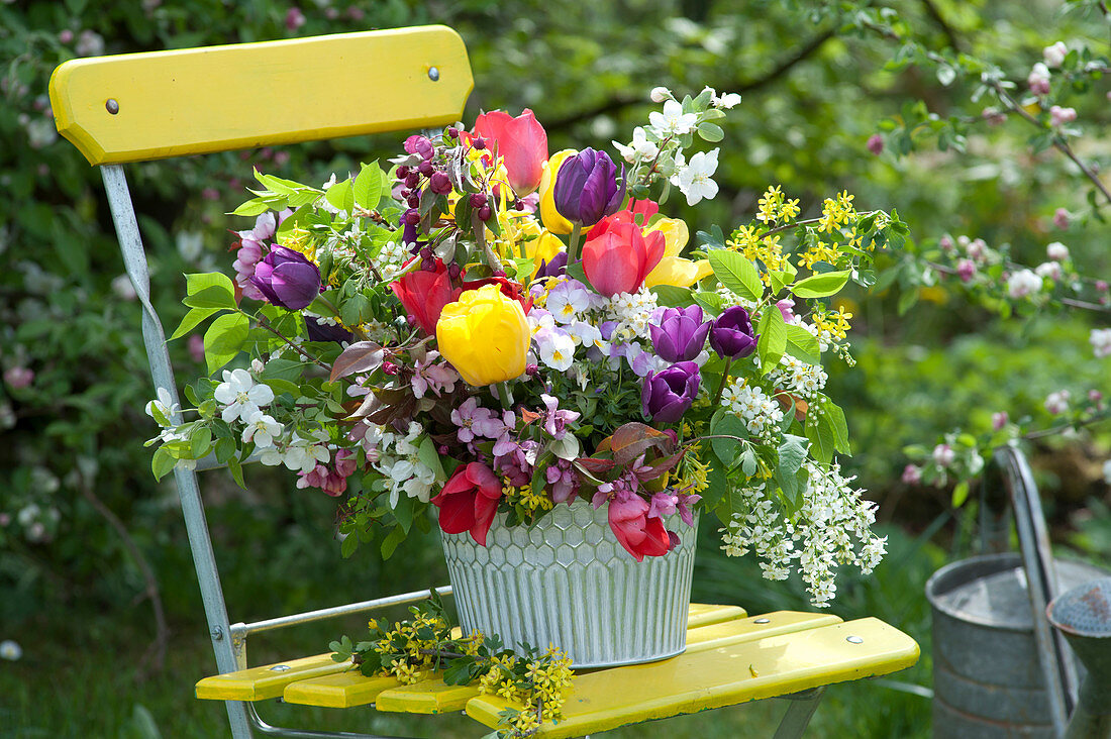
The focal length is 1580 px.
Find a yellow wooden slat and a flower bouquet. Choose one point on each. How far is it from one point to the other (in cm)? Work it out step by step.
Yellow wooden slat: pixel (362, 683), depth ≈ 128.8 cm
Flower bouquet: pixel (542, 360), depth ≈ 117.3 cm
Difference in the image plane ≈ 30.1 cm
Depth difference = 128.8 − 117.3 = 11.5 cm
Total distance = √(difference in the image plane² + depth difference²) = √(30.1² + 11.5²) = 32.2 cm
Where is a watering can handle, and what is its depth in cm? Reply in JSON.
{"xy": [1039, 583], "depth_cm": 174.8}
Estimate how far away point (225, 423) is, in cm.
120.5
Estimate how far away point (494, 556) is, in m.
1.27
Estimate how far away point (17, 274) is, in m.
2.24
